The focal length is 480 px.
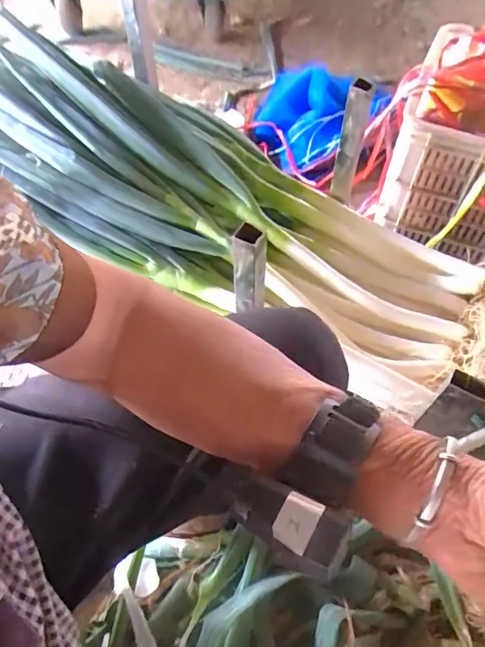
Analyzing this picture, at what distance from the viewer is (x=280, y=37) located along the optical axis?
1349mm

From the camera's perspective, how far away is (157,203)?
60.6cm

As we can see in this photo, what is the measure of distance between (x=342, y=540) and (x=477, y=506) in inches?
2.73

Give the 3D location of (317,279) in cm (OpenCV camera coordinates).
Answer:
(10.0, -5.6, 63.7)

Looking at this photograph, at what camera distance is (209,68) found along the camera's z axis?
4.006 ft

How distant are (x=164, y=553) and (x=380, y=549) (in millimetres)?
310

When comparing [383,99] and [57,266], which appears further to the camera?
[383,99]

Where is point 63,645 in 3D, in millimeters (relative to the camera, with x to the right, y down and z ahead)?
(-131, 237, 337)

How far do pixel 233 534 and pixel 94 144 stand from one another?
0.534 metres

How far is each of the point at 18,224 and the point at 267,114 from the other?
3.293 feet

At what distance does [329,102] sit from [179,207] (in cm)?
56.1

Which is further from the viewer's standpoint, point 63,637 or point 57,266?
point 63,637

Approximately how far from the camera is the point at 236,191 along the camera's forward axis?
2.053 feet

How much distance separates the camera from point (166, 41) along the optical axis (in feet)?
4.229

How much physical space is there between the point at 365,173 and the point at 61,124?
0.685 meters

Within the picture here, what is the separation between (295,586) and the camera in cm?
61.0

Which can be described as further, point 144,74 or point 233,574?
point 144,74

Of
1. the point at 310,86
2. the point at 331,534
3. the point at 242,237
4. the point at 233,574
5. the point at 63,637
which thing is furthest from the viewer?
the point at 310,86

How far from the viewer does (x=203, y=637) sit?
0.490 m

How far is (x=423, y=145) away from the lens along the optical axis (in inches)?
30.01

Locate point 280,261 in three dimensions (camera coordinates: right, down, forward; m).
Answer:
(0.053, -0.083, 0.665)

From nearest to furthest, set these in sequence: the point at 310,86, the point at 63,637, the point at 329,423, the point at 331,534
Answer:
the point at 331,534 → the point at 329,423 → the point at 63,637 → the point at 310,86

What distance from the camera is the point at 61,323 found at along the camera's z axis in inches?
11.49
